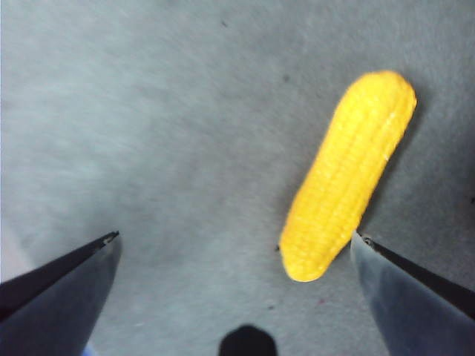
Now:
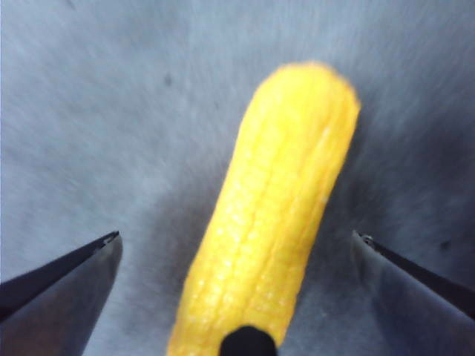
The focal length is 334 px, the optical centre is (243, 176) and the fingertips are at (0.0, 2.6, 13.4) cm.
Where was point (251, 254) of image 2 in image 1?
[336, 186]
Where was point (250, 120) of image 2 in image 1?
[343, 107]
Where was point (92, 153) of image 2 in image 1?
[235, 124]
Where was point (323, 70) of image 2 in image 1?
[394, 75]
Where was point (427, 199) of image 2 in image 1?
[464, 167]
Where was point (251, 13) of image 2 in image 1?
[348, 30]
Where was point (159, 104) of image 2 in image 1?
[279, 94]
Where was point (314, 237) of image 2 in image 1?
[377, 180]
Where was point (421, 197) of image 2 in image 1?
[461, 165]
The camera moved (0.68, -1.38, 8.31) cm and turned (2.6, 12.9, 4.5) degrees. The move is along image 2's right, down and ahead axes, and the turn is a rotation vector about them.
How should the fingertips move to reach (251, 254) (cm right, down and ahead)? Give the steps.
Match in image 1: (336, 186)
Lens distortion: small
With the camera's turn undone = (336, 186) rotated by (-2.6, -12.9, -4.5) degrees = (260, 196)
Disparity in y = 196 − 254 = -58 px
Pixels from centre = 196 − 176 = 20 px
Depth = (focal length × move down − pixels from centre × move ahead) / disparity = (334 × (-1.38) − 20 × 8.31) / (-58) = (-460.92 − 166.2) / (-58) = -627.12 / (-58) = 10.8 cm
Right of the camera = (x − centre x) × depth / focal length = (251 − 243) × 10.8 / 334 = 0.3 cm
Down from the camera = (y − centre y) × depth / focal length = (254 − 176) × 10.8 / 334 = 2.5 cm
From the fingertips = (right, down, depth) − fingertips = (0.3, 2.5, 10.8) − (0.0, 2.6, 13.4) = (0.3, -0.1, -2.6) cm
Between the fingers? yes
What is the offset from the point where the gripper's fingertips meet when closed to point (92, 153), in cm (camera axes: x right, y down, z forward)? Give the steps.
Match in image 1: (235, 124)
Lens distortion: small
With the camera's turn undone = (235, 124) rotated by (-2.6, -12.9, -4.5) degrees = (155, 142)
Disparity in x = 155 − 92 = 63 px
Pixels from centre = 155 − 243 = -88 px
Depth = (focal length × move right − pixels from centre × move ahead) / disparity = (334 × 0.68 − (-88) × 8.31) / 63 = (227.12 − (-731.28)) / 63 = 958.4 / 63 = 15.2 cm
Right of the camera = (x − centre x) × depth / focal length = (92 − 243) × 15.2 / 334 = -6.9 cm
Down from the camera = (y − centre y) × depth / focal length = (153 − 176) × 15.2 / 334 = -1.0 cm
From the fingertips = (right, down, depth) − fingertips = (-6.9, -1.0, 15.2) − (0.0, 2.6, 13.4) = (-6.9, -3.6, 1.8) cm
Between the fingers? no
